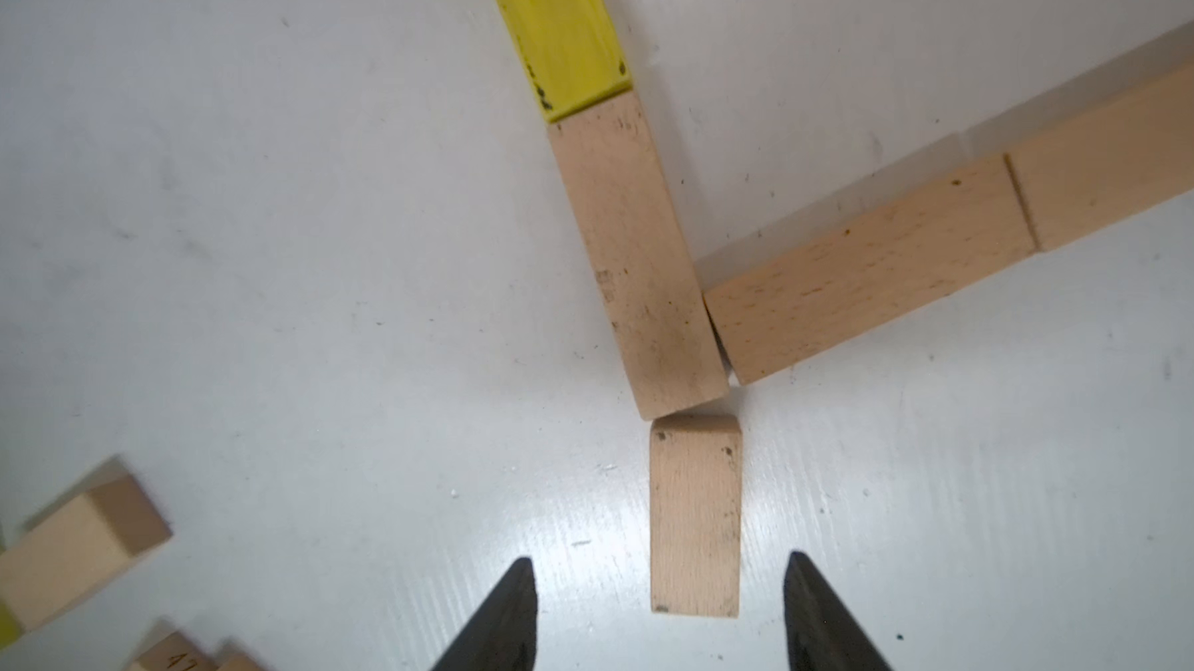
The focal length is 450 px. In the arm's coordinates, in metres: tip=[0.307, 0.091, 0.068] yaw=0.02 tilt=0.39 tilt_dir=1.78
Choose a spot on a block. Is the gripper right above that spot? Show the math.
Block: pixel (694, 458)
Where the gripper would land: (658, 487)
Gap right in the picture ≈ 0.011 m
Gap up in the picture ≈ 0.009 m
Picture right, in the arm's axes = (cos(yaw), sin(yaw)) = (cos(0.02), sin(0.02)) = (1.000, 0.020)
Picture up, in the arm's axes = (-sin(yaw), cos(yaw)) = (-0.020, 1.000)
Move = gap right × picture right + gap up × picture up = 0.011 × (1.000, 0.020) + 0.009 × (-0.020, 1.000) = (0.011, 0.009) m
New position = tip + move = (0.307, 0.091) + (0.011, 0.009) = (0.318, 0.100) m
Distance to move = √(0.011² + 0.009²) = 0.014 m
Lined up (within 0.02 m)? 0.014 < 0.02, so yes
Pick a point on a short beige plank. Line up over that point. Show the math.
Short beige plank: pixel (933, 242)
Where the gripper would land: (658, 487)
Gap right in the picture ≈ 0.077 m
Gap up in the picture ≈ 0.071 m
Picture right, in the arm's axes = (cos(yaw), sin(yaw)) = (cos(0.02), sin(0.02)) = (1.000, 0.020)
Picture up, in the arm's axes = (-sin(yaw), cos(yaw)) = (-0.020, 1.000)
Move = gap right × picture right + gap up × picture up = 0.077 × (1.000, 0.020) + 0.071 × (-0.020, 1.000) = (0.076, 0.073) m
New position = tip + move = (0.307, 0.091) + (0.076, 0.073) = (0.383, 0.164) m
Distance to move = √(0.076² + 0.073²) = 0.105 m
Lined up before the move (within 0.02 m)? 0.105 ≥ 0.02, so no
